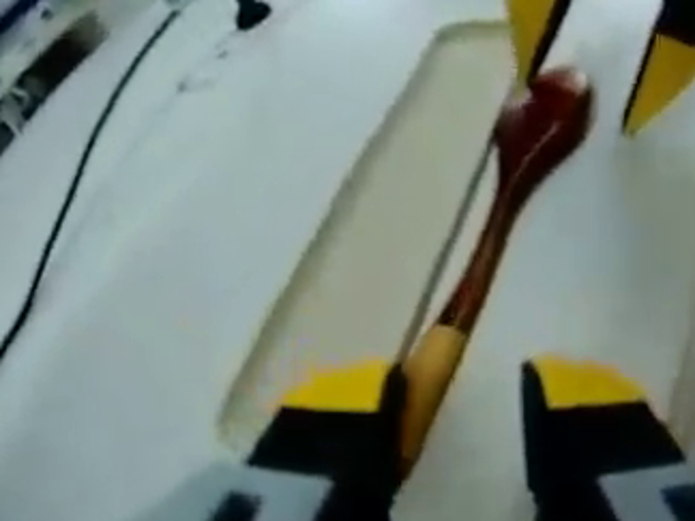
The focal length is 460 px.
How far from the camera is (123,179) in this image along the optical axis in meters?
0.310

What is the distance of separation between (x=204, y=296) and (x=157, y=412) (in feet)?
0.194

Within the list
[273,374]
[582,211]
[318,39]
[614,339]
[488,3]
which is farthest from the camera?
[318,39]

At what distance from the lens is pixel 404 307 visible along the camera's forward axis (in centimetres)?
15.3

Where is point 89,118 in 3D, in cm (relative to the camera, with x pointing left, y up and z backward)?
(31.8, 14.1, -45.3)

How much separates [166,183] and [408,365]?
8.20 inches

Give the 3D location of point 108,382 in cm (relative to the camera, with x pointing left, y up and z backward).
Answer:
(12.6, -6.8, -20.4)

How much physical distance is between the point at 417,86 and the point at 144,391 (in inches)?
7.92

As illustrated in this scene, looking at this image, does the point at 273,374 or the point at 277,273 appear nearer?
the point at 273,374

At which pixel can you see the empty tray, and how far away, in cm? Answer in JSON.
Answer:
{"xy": [346, 279], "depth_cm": 17.1}

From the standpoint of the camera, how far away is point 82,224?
1.007ft

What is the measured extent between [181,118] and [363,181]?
0.200 m

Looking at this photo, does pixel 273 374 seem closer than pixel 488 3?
Yes

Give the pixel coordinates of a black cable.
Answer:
(43, 269)

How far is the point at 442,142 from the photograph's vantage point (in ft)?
0.606

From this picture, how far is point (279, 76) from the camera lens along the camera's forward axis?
0.939 feet

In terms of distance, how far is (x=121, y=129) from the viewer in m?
0.373

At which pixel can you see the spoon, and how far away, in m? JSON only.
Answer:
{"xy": [496, 215], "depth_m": 0.153}

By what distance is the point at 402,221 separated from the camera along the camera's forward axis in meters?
0.172

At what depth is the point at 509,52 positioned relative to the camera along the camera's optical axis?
0.198 m
